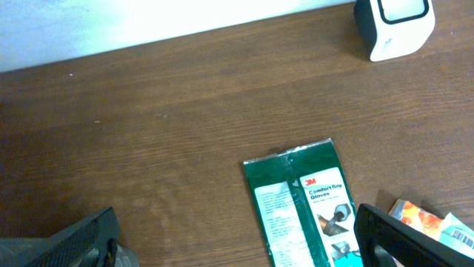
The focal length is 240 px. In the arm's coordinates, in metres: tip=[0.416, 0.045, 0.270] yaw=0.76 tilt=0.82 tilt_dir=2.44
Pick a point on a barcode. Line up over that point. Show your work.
Barcode: pixel (458, 234)
Where the gripper would land: (257, 222)
Gap right in the picture ~ 0.256 m
Gap up in the picture ~ -0.013 m
Picture right, in the arm's axes = (cos(yaw), sin(yaw)) = (cos(0.76), sin(0.76)) = (0.725, 0.689)
Picture up, in the arm's axes = (-sin(yaw), cos(yaw)) = (-0.689, 0.725)
Move = gap right * picture right + gap up * picture up = 0.256 * (0.725, 0.689) + (-0.013) * (-0.689, 0.725) = (0.195, 0.167) m
Target = tip + move = (0.416, 0.045) + (0.195, 0.167) = (0.611, 0.212) m
Length of the move = sqrt(0.195**2 + 0.167**2) = 0.257 m
Lined up before moving (within 0.02 m)? 0.257 >= 0.02, so no
